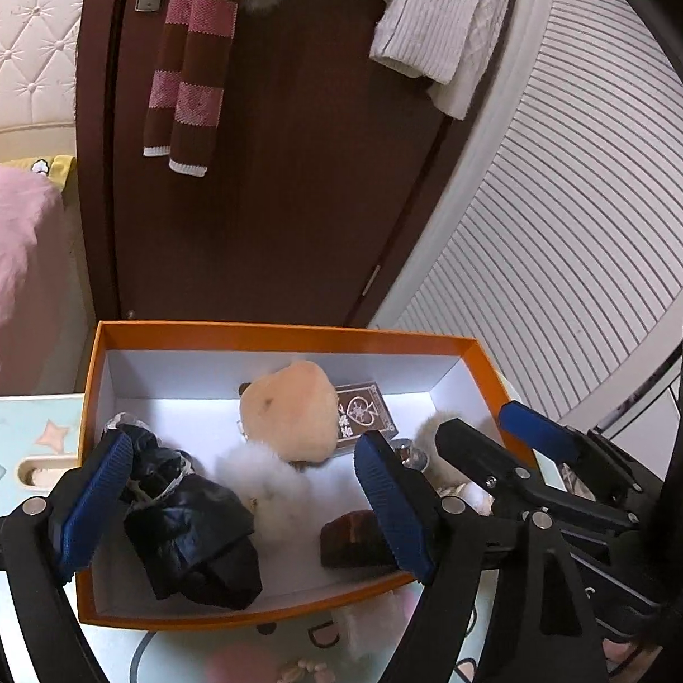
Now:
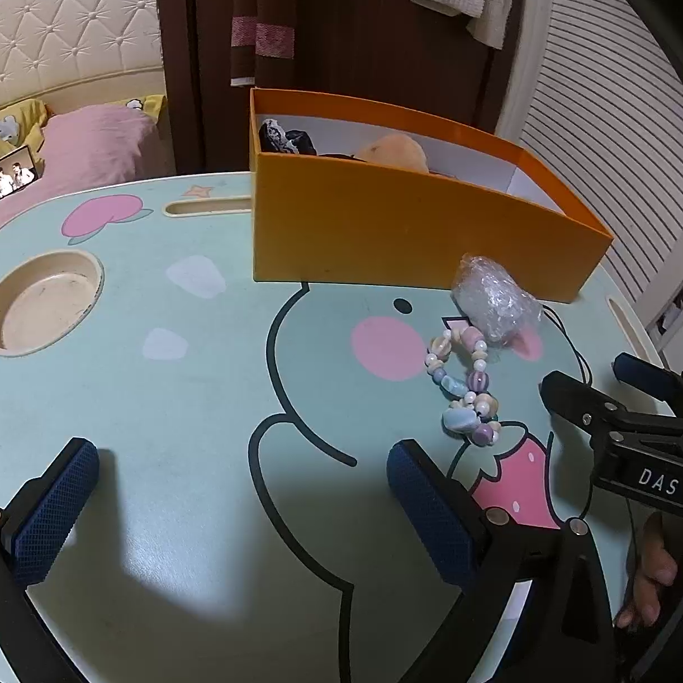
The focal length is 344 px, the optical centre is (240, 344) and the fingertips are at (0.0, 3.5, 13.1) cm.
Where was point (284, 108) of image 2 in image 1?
[143, 343]
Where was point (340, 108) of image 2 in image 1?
[224, 336]
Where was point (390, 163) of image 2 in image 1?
[280, 447]
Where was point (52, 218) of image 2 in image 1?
out of view
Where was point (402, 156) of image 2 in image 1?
[301, 421]
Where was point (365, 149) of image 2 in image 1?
[257, 403]
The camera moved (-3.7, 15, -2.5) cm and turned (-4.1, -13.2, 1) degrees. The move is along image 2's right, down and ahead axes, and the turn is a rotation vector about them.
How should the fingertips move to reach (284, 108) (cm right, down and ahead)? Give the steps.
Match in image 1: (143, 343)
Lens distortion: too large to triangulate
Estimated depth ≈ 19.3 cm
Right of the camera ≈ 3.0 cm
Down from the camera ≈ -16.2 cm
From the fingertips = (right, down, depth) − fingertips = (3.0, -16.2, 19.3) − (0.0, 3.5, 13.1) = (3.0, -19.7, 6.2) cm
If I closed now, would that point be between the fingertips? no
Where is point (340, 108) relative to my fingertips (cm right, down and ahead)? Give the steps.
Match in image 1: (224, 336)
Lens distortion: too large to triangulate
Estimated depth ≈ 19.0 cm
Right of the camera ≈ 7.0 cm
Down from the camera ≈ -16.4 cm
From the fingertips = (right, down, depth) − fingertips = (7.0, -16.4, 19.0) − (0.0, 3.5, 13.1) = (7.0, -19.9, 5.9) cm
If I closed now, would that point be between the fingertips? no
